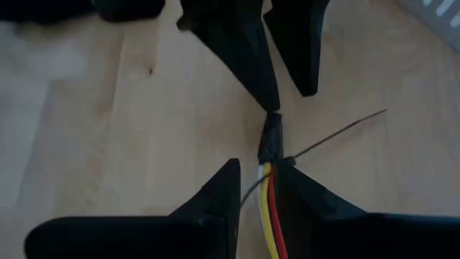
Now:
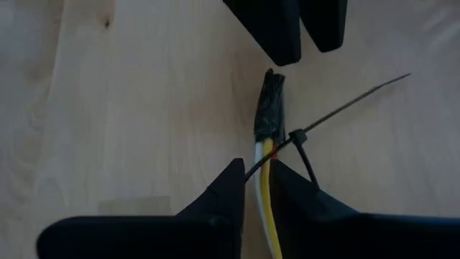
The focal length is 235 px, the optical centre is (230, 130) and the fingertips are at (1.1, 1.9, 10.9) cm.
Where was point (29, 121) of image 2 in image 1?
[95, 144]
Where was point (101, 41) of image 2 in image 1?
[147, 84]
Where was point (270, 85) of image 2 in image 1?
[269, 123]
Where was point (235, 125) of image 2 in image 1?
[244, 152]
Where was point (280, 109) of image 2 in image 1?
[278, 140]
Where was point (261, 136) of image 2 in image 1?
[262, 160]
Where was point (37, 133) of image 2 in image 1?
[100, 153]
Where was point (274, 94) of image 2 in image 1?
[272, 129]
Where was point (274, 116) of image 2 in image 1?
[272, 146]
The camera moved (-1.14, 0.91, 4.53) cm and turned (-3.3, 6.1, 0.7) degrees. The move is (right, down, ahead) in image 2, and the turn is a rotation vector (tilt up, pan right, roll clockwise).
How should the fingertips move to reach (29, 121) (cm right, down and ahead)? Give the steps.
In image 1: (95, 144)
Lens distortion: small
With the camera's turn undone = (95, 144) rotated by (3.3, -6.1, -0.7) degrees = (60, 133)
Disparity in x = 60 - 29 = 31 px
Pixels from centre = 60 - 230 = -170 px
Depth = (focal length * move right - pixels from centre * move ahead) / disparity = (235 * (-1.14) - (-170) * 4.53) / 31 = (-267.9 - (-770.1)) / 31 = 502.2 / 31 = 16.2 cm
Right of the camera ≈ -14.2 cm
Down from the camera ≈ -0.6 cm
From the fingertips = (right, down, depth) - fingertips = (-14.2, -0.6, 16.2) - (1.1, 1.9, 10.9) = (-15.3, -2.5, 5.3) cm
Between the fingers? no
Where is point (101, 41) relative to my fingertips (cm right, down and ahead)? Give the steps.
In image 1: (147, 84)
Lens distortion: small
With the camera's turn undone = (147, 84) rotated by (3.3, -6.1, -0.7) degrees = (116, 69)
Disparity in y = 69 - 41 = 28 px
Pixels from centre = 69 - 130 = -61 px
Depth = (focal length * move down - pixels from centre * move ahead) / disparity = (235 * 0.91 - (-61) * 4.53) / 28 = (213.85 - (-276.33)) / 28 = 490.18 / 28 = 17.5 cm
Right of the camera ≈ -9.8 cm
Down from the camera ≈ -6.7 cm
From the fingertips = (right, down, depth) - fingertips = (-9.8, -6.7, 17.5) - (1.1, 1.9, 10.9) = (-10.9, -8.6, 6.6) cm
Between the fingers? no
